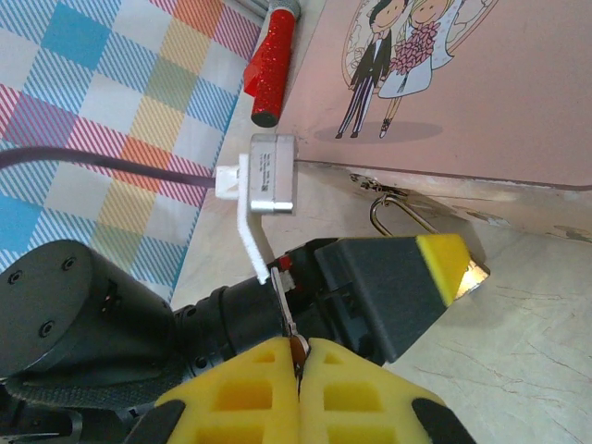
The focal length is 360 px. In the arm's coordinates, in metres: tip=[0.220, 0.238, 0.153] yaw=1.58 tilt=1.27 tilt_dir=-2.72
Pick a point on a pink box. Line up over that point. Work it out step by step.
Pink box: pixel (499, 111)
Where the gripper would land: (550, 406)
Error right in the picture ~ 0.055 m (measured in the arm's xy plane; from this camera angle, the point appears left of the landing spot)
Error up in the picture ~ 0.082 m
Picture right, in the arm's axes = (cos(yaw), sin(yaw)) = (cos(1.58), sin(1.58)) = (-0.009, 1.000)
Picture up, in the arm's axes = (-sin(yaw), cos(yaw)) = (-1.000, -0.009)
Move = error right * picture right + error up * picture up = 0.055 * (-0.009, 1.000) + 0.082 * (-1.000, -0.009) = (-0.082, 0.054) m
Target = tip + move = (0.220, 0.238) + (-0.082, 0.054) = (0.138, 0.292) m
Distance to move = sqrt((-0.082)**2 + 0.054**2) = 0.098 m
Already lined up (within 0.02 m)? 0.098 >= 0.02, so no
